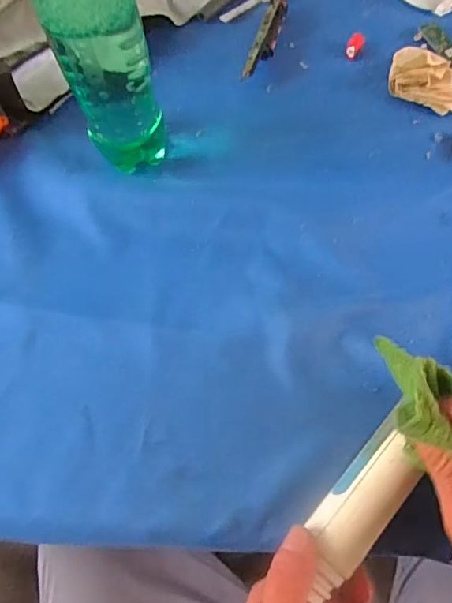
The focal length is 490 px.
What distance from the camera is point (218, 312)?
35.5cm

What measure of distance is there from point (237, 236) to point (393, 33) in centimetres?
26.1

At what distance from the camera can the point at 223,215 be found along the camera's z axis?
1.275 ft

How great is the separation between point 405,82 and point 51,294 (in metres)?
0.34

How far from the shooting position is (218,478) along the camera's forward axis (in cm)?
31.2

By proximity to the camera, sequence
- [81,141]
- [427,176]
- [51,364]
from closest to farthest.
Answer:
[51,364]
[427,176]
[81,141]

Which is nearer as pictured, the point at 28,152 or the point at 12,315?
the point at 12,315

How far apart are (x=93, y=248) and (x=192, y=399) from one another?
0.478ft

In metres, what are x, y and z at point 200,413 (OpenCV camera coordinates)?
(-0.017, 0.076, 0.329)

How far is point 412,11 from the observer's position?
0.47 m

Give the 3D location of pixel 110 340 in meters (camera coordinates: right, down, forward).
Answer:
(-0.082, 0.028, 0.351)

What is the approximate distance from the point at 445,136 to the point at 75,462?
1.253 ft

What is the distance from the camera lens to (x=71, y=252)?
0.39m

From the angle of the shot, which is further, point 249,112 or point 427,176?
point 249,112

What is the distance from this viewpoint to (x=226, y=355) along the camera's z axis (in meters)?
0.34

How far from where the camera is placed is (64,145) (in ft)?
1.41

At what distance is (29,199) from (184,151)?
135 mm

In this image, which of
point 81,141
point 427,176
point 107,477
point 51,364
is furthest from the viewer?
point 81,141

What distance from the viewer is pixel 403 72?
1.373ft

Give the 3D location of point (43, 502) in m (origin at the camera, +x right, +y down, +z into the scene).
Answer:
(-0.118, 0.130, 0.316)

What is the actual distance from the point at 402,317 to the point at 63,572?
0.34 meters

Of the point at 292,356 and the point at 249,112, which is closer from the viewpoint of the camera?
the point at 292,356

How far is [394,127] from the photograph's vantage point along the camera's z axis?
41.4 centimetres
